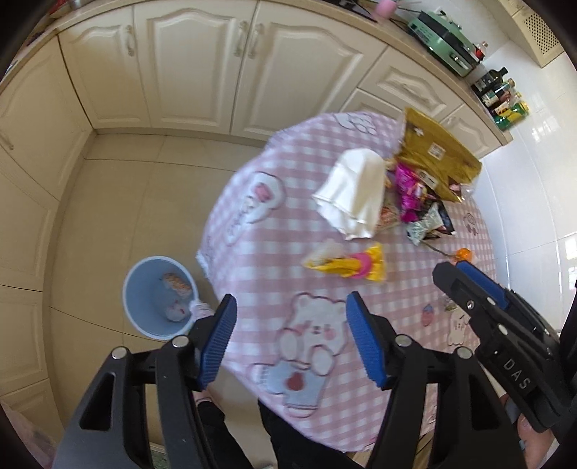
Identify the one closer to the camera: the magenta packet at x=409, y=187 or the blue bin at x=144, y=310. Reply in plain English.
The magenta packet is closer.
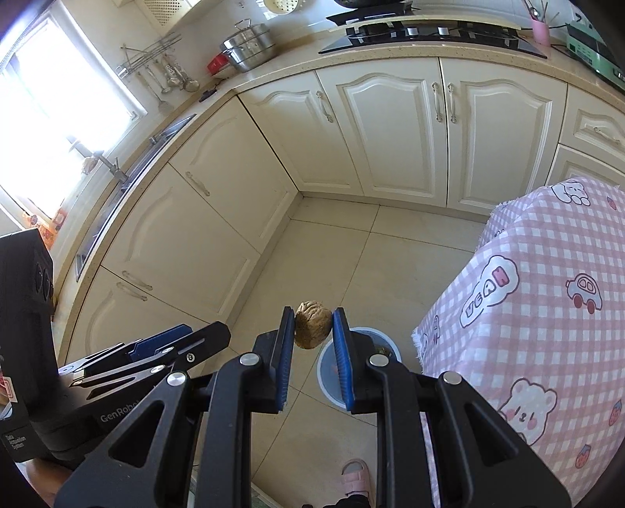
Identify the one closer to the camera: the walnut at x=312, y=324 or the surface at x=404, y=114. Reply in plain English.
The walnut at x=312, y=324 is closer.
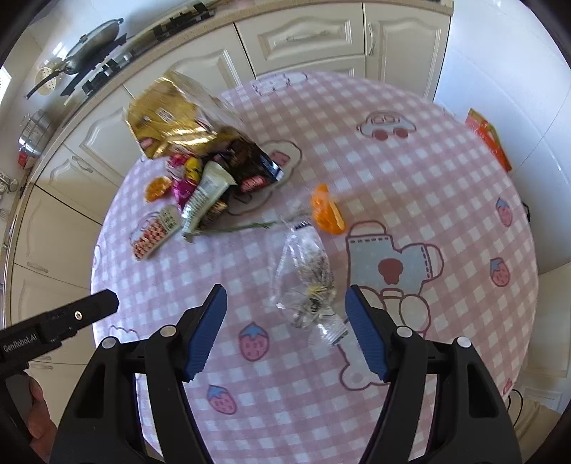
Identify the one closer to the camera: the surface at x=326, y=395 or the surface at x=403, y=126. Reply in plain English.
The surface at x=326, y=395 is closer.
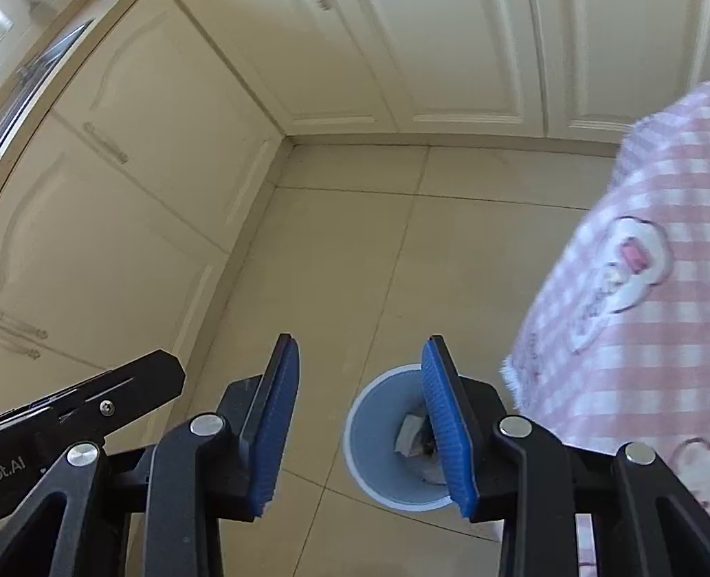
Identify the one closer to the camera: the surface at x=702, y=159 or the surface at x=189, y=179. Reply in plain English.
The surface at x=702, y=159 is closer.
